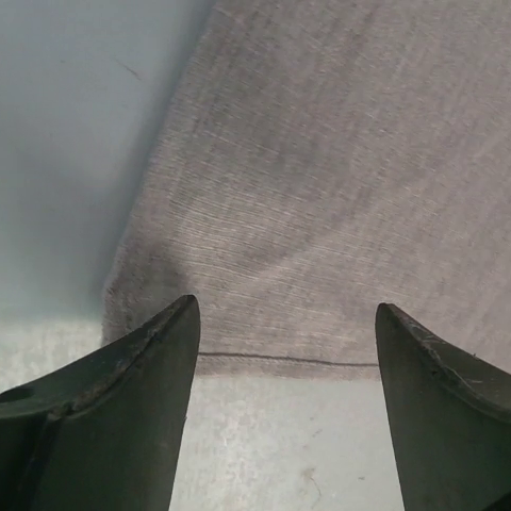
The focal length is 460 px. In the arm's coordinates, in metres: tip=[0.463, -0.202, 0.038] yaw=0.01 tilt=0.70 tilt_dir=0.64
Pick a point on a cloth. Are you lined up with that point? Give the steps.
Cloth: pixel (428, 154)
Going straight down, the gripper lands at: (249, 280)
Offset right in the picture ≈ 0.086 m
Offset up in the picture ≈ 0.033 m
Picture right, in the arm's axes = (cos(yaw), sin(yaw)) = (cos(0.01), sin(0.01)) = (1.000, 0.010)
Picture up, in the arm's axes = (-sin(yaw), cos(yaw)) = (-0.010, 1.000)
Move = offset right × picture right + offset up × picture up = 0.086 × (1.000, 0.010) + 0.033 × (-0.010, 1.000) = (0.086, 0.034) m
Goal = tip + move = (0.463, -0.202) + (0.086, 0.034) = (0.549, -0.168) m
Distance to move = √(0.086² + 0.034²) = 0.092 m
Lined up (within 0.02 m)? 0.092 ≥ 0.02, so no
